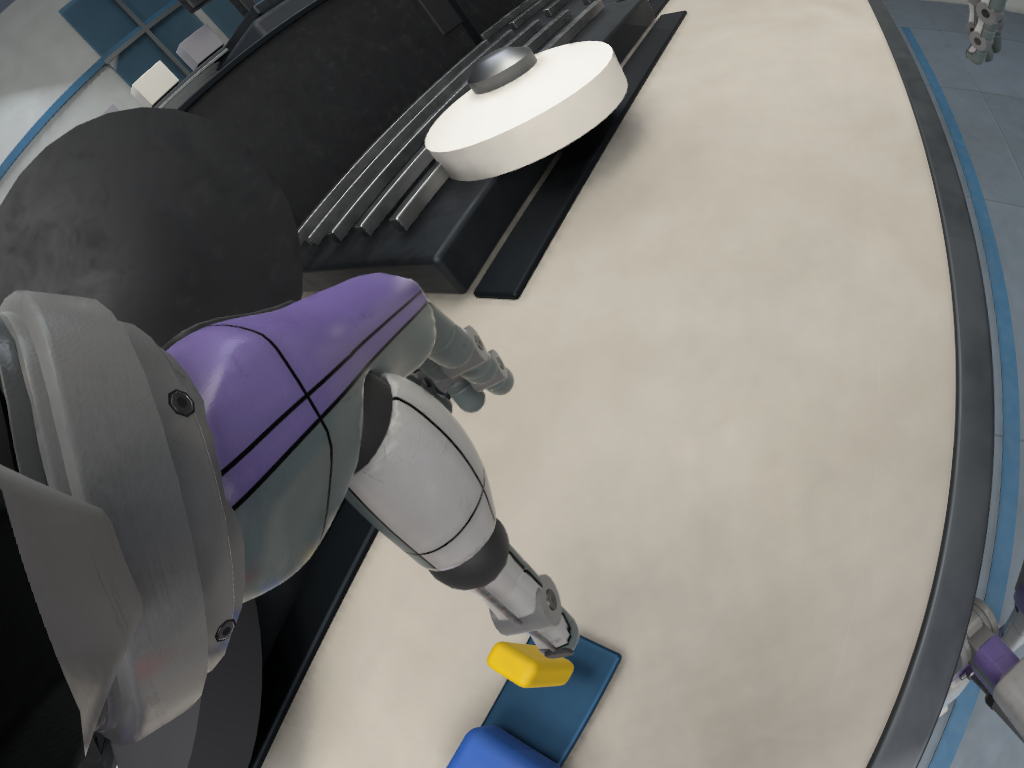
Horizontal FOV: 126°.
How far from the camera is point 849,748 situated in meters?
0.185

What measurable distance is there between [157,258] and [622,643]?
0.605m

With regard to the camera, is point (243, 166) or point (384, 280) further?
point (243, 166)

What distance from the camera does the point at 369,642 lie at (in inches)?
16.76

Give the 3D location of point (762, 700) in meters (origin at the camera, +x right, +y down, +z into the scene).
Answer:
(0.175, 0.221, 0.240)

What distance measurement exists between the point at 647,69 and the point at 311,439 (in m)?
1.026

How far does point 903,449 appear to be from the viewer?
0.272 meters

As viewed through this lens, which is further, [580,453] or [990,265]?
[990,265]

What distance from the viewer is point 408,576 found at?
1.474ft

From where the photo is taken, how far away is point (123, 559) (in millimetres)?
30

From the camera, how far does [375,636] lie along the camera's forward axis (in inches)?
16.79

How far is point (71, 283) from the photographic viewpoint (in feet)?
1.118

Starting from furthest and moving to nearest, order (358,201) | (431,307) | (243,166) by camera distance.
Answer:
(358,201)
(243,166)
(431,307)

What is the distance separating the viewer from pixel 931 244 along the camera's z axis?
327mm

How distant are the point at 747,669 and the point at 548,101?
0.677 meters

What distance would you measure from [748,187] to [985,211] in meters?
1.562

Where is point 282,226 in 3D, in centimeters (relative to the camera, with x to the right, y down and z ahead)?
(-30.3, -20.8, 54.2)

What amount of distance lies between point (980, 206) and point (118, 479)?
2.120 metres

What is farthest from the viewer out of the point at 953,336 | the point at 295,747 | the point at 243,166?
the point at 243,166

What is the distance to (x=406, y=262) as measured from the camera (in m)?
0.644

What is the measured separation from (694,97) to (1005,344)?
1.195 metres

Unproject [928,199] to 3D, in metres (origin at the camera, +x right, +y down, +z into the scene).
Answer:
(0.470, -0.208, 0.348)
